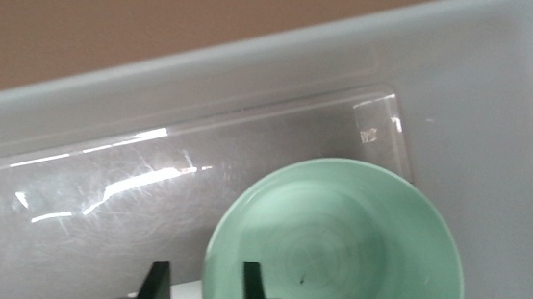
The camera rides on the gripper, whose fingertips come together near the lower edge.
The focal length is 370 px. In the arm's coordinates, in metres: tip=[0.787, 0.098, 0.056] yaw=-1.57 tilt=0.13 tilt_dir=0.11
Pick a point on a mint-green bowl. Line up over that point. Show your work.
Mint-green bowl: at (341, 260)
Spot straight below the gripper: (206, 291)
Error right in the image ≈ 0.075 m
Error up in the image ≈ 0.002 m
Image right, in the arm's axes = (cos(yaw), sin(yaw)) = (cos(-1.57), sin(-1.57)) = (0.001, -1.000)
Image up, in the arm's axes = (-sin(yaw), cos(yaw)) = (1.000, 0.001)
Move = error right × image right + error up × image up = 0.075 × (0.001, -1.000) + 0.002 × (1.000, 0.001) = (0.002, -0.075) m
New position = tip + move = (0.787, 0.098) + (0.002, -0.075) = (0.789, 0.023) m
Length of the move = √(0.002² + (-0.075)²) = 0.075 m
Lined up already (within 0.02 m)? 0.075 ≥ 0.02, so no
